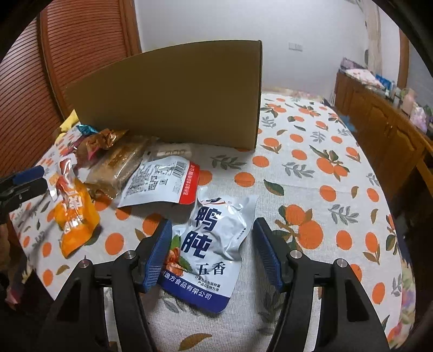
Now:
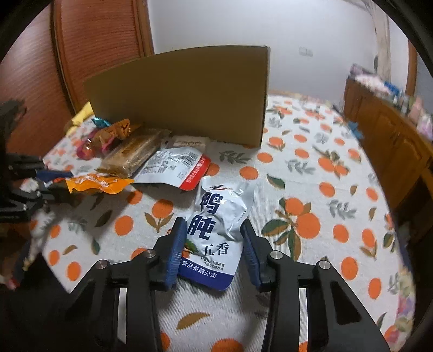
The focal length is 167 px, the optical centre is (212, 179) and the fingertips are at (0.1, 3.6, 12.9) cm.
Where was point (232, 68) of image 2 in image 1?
[223, 65]
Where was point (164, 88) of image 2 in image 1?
[149, 90]
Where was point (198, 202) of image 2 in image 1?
[193, 217]
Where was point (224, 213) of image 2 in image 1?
[222, 231]
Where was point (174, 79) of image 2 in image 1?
[160, 80]
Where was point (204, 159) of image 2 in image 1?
[193, 166]
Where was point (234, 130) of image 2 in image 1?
[226, 132]
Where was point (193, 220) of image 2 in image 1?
[187, 237]
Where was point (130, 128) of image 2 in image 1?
[113, 137]
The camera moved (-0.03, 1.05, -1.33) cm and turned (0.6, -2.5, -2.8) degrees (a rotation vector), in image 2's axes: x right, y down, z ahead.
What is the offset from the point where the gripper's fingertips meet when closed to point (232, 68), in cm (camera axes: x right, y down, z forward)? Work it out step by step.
In image 1: (223, 65)
Lens distortion: too large to triangulate
Estimated depth ≈ 13.9 cm
Right of the camera ≈ 2.1 cm
Down from the camera ≈ -11.1 cm
Offset = (right, down, depth) - fingertips = (2.1, -11.1, 13.9) - (0.1, 3.6, 12.9) = (2.0, -14.7, 1.0) cm
Between the fingers? no
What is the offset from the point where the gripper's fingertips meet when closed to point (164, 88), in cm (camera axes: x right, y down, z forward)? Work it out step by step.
In image 1: (149, 90)
Lens distortion: too large to triangulate
Estimated depth ≈ 17.6 cm
Right of the camera ≈ -5.8 cm
Down from the camera ≈ -11.2 cm
Offset = (right, down, depth) - fingertips = (-5.8, -11.2, 17.6) - (0.1, 3.6, 12.9) = (-5.9, -14.8, 4.7) cm
Between the fingers? no
